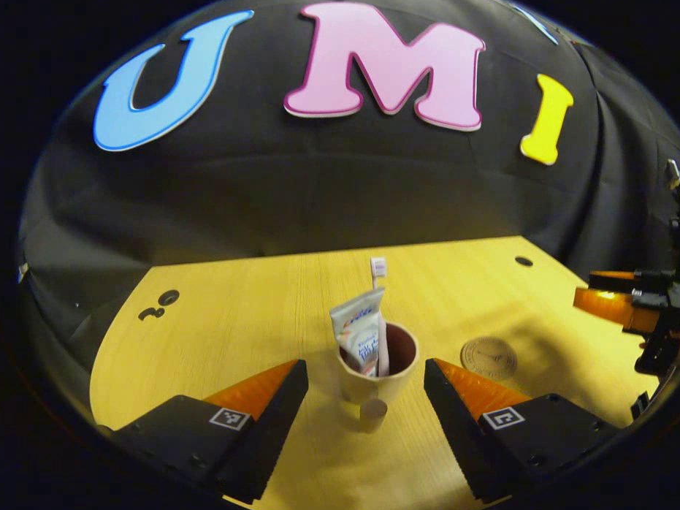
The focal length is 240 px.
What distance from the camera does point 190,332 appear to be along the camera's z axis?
304 mm

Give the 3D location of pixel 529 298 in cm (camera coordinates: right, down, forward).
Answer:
(37.4, 9.7, 34.4)

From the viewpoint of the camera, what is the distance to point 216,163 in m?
0.333

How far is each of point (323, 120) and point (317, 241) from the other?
27.5cm

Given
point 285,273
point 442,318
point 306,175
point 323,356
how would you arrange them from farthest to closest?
point 285,273, point 306,175, point 442,318, point 323,356

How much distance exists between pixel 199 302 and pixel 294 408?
35.0 cm

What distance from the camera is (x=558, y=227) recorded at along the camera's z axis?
53.7 centimetres

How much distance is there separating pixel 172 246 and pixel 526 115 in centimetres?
86.1

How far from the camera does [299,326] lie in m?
0.329

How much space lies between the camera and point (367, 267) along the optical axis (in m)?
0.466

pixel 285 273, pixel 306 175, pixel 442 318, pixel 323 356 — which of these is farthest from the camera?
pixel 285 273

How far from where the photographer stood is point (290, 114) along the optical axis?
30.0 cm

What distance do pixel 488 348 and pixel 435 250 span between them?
306 millimetres

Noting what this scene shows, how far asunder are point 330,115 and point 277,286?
345 mm

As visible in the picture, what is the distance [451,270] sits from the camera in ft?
1.451

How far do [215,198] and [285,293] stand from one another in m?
0.239

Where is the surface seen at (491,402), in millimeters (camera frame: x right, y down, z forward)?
(67, 78, 69)

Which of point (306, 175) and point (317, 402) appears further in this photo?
point (306, 175)

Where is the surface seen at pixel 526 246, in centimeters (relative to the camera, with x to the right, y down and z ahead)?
(55.4, -3.4, 53.9)

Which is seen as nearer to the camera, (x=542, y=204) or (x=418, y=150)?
(x=418, y=150)

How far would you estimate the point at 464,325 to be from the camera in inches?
12.27

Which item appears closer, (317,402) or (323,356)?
(317,402)

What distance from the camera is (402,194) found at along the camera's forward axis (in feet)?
1.419
